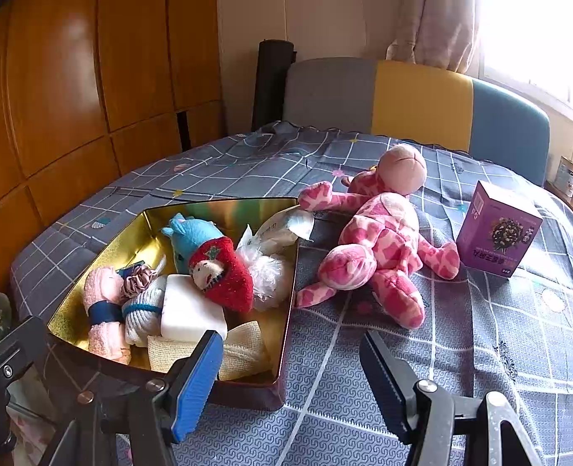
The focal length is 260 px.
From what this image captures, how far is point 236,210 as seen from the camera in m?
0.391

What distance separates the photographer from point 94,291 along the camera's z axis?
0.224 m

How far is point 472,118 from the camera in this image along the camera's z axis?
684mm

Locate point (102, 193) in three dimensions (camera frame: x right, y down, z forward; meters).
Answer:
(-0.588, -0.145, 0.667)

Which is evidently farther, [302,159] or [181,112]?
[181,112]

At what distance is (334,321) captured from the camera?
0.252 m

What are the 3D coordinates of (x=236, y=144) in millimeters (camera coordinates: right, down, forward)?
(-176, -313, 860)

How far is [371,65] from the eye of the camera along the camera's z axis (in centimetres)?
80.1

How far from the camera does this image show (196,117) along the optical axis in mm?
1192

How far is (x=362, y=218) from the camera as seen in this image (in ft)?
0.843

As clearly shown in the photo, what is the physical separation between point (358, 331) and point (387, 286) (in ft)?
0.179

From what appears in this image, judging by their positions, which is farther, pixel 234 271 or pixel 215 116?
pixel 215 116

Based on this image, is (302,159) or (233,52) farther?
(233,52)

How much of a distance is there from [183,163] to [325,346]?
2.340 ft

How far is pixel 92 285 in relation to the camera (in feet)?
0.743

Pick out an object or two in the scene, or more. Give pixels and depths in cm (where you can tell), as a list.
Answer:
- glossy purple carton (499, 234): 26.2 cm
- pink spotted plush giraffe (380, 249): 24.8 cm
- coarse cream mesh cloth (238, 349)
- grey quilted cloth (505, 349)

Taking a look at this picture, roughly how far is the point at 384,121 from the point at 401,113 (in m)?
0.074
